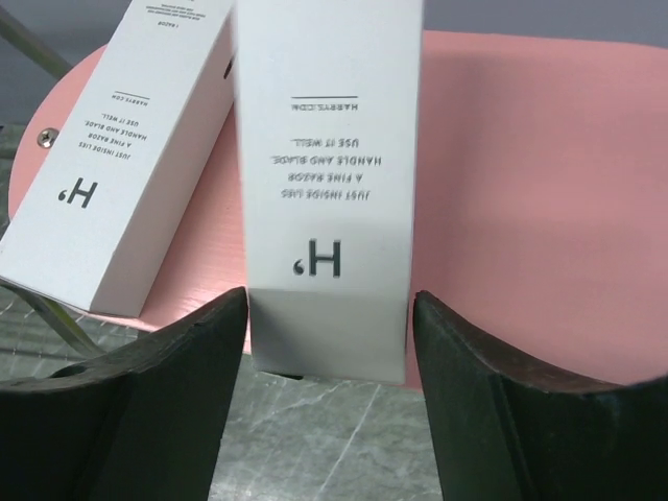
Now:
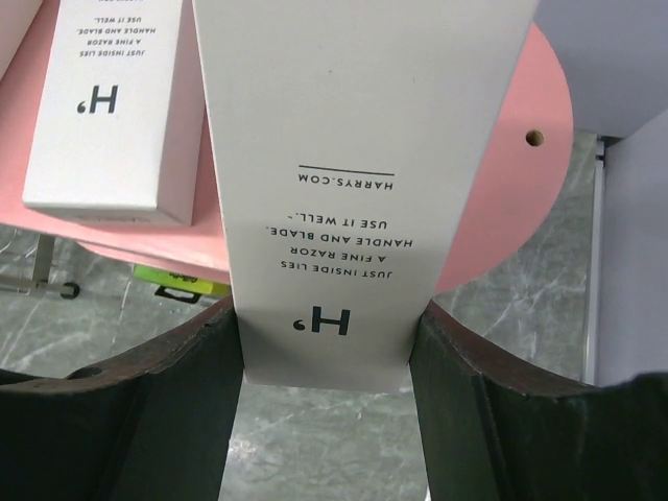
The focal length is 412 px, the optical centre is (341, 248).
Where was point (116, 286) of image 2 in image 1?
hidden
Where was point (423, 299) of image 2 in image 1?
moved
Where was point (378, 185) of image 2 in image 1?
moved
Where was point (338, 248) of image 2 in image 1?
moved
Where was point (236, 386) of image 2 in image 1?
on the gripper
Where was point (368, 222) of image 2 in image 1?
moved
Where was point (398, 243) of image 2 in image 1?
moved
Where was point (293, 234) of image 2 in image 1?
moved
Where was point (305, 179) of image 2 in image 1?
moved
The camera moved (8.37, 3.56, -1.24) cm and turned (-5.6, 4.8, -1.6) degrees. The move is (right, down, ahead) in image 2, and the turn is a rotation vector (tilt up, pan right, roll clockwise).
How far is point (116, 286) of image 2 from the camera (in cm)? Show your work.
Same point in image 1: hidden, so can't triangulate
Depth ≈ 55.6 cm
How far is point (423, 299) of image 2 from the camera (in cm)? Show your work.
Same point in image 1: it moved, so can't triangulate
Depth ≈ 11.3 cm
